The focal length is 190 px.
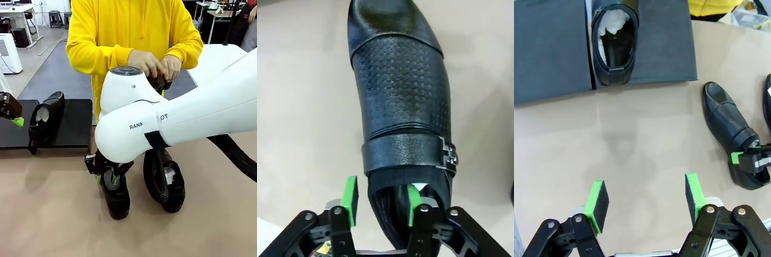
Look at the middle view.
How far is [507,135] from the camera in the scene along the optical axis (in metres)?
0.199

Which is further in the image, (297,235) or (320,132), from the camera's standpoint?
(320,132)

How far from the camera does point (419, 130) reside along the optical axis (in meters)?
0.135

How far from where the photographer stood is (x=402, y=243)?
0.135m

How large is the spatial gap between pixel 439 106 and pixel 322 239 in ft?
0.397

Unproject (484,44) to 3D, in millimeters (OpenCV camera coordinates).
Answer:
(103, -87, 171)

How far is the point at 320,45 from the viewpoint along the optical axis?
0.640 feet

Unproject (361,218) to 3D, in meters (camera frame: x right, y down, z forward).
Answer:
(-0.036, 0.136, 0.273)

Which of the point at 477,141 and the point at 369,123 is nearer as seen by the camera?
the point at 369,123

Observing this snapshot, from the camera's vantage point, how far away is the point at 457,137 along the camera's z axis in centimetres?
21.0

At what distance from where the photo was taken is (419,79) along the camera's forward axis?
142 mm

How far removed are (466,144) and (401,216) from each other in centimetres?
12.1

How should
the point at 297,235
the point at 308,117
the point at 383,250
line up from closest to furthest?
the point at 297,235 < the point at 308,117 < the point at 383,250

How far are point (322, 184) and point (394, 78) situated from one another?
0.630ft

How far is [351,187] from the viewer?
12.4 centimetres

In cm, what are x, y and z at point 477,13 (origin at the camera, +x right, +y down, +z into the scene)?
(9.6, -11.9, 16.0)

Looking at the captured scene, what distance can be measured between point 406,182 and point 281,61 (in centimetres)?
20.3

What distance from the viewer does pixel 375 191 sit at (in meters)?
0.127

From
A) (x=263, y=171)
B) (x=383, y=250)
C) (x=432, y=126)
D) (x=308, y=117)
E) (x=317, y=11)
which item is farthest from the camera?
(x=383, y=250)

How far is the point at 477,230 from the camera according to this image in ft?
0.263

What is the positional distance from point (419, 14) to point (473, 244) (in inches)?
6.95

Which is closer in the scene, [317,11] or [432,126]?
[432,126]

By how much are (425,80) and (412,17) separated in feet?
0.194
